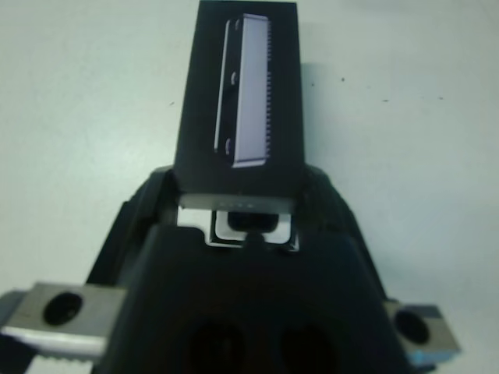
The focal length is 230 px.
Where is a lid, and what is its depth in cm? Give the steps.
Position in the image: (241, 93)
Opposite edges: (183, 104), (301, 108)
Apparent size = √((301 - 183)² + (108 - 104)²) = 118 px
Actual size ≈ 5.2 cm
Distance from the camera = focal length × actual size / apparent size = 230 × 5.2 / 118 = 10.1 cm
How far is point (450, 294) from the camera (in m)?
0.137
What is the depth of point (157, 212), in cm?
7.8
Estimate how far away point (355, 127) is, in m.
0.156
